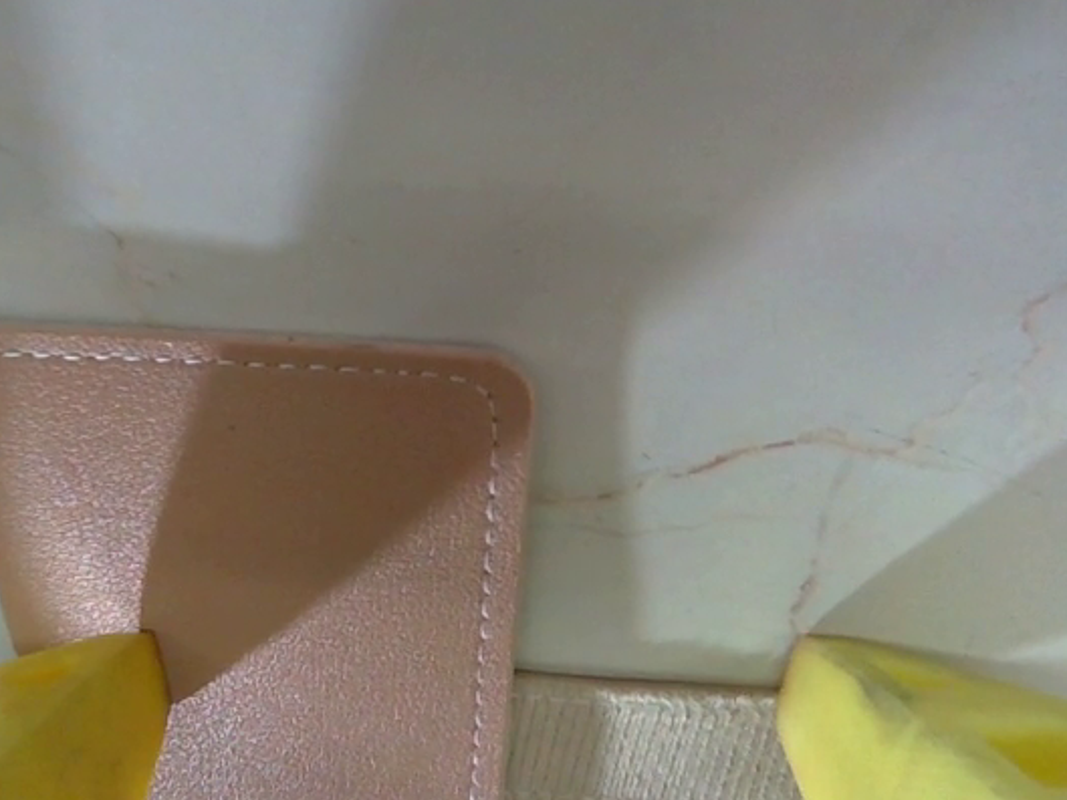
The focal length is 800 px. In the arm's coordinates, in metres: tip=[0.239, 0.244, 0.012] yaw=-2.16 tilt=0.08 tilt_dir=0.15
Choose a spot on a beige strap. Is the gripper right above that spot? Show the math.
Beige strap: at (642, 746)
Spot straight below the gripper: (477, 676)
Offset right in the picture ≈ 0.020 m
Offset up in the picture ≈ -0.010 m
Picture right, in the arm's axes = (cos(yaw), sin(yaw)) = (cos(-2.16), sin(-2.16)) = (-0.556, -0.831)
Picture up, in the arm's axes = (-sin(yaw), cos(yaw)) = (0.831, -0.556)
Move = offset right × picture right + offset up × picture up = 0.020 × (-0.556, -0.831) + (-0.010) × (0.831, -0.556) = (-0.019, -0.011) m
Goal = tip + move = (0.239, 0.244) + (-0.019, -0.011) = (0.220, 0.233) m
Length of the move = √((-0.019)² + (-0.011)²) = 0.022 m
Lined up (within 0.02 m)? 0.022 ≥ 0.02, so no
